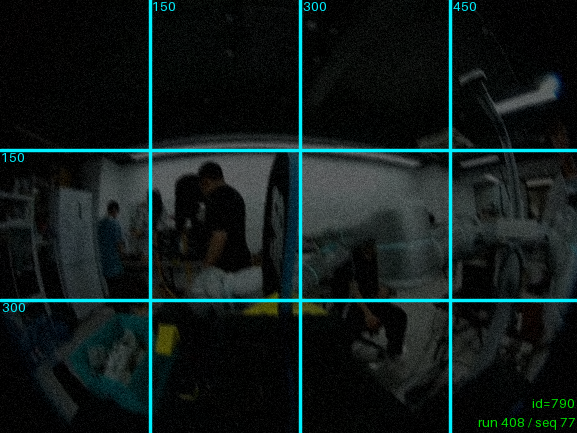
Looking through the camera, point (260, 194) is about three hundred twenty centimetres away.
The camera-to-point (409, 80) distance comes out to one hundred eighty-four centimetres.
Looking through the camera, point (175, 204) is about one hundred eighty-four centimetres away.
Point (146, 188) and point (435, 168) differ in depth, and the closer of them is point (146, 188).
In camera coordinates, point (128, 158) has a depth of two hundred fifty-five centimetres.
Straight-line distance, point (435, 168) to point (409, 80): three hundred eleven centimetres.
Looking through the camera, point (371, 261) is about one hundred sixty centimetres away.
